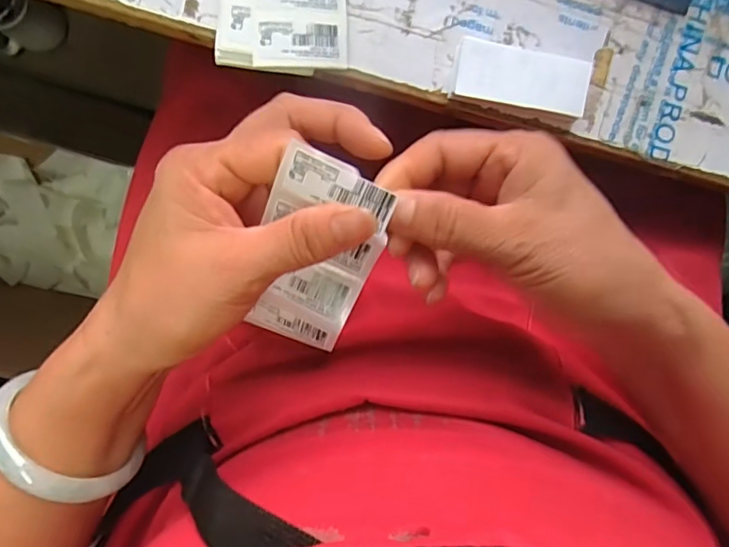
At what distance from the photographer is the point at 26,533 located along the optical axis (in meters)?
0.251

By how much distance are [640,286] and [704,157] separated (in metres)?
0.172

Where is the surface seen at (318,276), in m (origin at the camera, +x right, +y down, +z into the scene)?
(-0.020, 0.001, 0.234)

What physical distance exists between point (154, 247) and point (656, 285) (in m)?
0.200

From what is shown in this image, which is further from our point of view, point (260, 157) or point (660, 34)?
point (660, 34)

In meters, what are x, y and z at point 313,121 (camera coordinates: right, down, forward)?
(-0.022, -0.066, 0.228)

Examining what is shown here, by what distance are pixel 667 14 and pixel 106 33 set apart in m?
0.833

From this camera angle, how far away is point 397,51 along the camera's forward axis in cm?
30.3

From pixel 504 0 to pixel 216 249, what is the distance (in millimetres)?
228

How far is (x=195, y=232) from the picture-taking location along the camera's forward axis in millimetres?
206

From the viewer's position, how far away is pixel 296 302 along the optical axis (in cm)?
24.0

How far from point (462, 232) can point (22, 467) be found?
20.7 cm

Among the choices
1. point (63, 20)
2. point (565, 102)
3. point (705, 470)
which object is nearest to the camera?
point (705, 470)

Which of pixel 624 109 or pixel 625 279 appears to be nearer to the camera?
pixel 625 279

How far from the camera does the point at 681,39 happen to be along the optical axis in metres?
0.307

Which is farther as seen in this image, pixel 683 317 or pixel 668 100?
pixel 668 100

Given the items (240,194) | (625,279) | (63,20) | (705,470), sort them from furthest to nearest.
(63,20) → (705,470) → (240,194) → (625,279)

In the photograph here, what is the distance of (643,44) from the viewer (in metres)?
0.306

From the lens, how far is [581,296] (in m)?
0.198

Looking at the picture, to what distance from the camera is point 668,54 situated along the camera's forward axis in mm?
308

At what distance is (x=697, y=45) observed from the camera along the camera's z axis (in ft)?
1.009

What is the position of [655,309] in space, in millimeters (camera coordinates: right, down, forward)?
(119, 15, 204)

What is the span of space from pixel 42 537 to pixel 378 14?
12.54 inches
